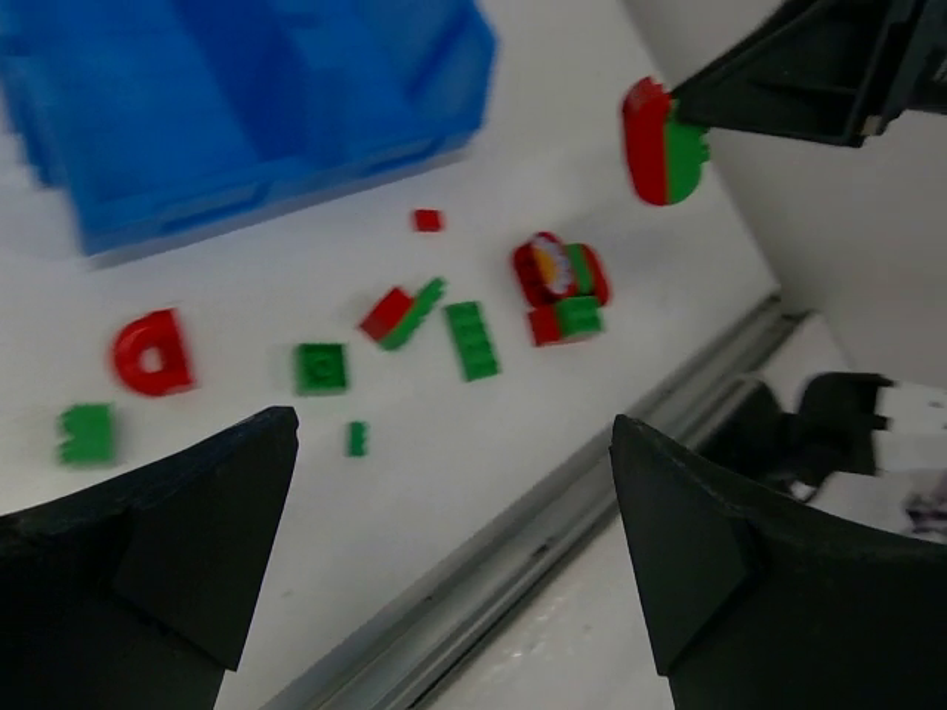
Suppose a tracker confused the two and placed the green square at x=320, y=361 at the small green brick at x=86, y=425's location. In the image, is its error toward the left or right?
Answer: left
If the green square is tapped gently on its right side as the camera sees it, so it shifts a bit, are the small green brick at x=86, y=425 and the green square further apart or closer together afterwards?
Answer: closer together
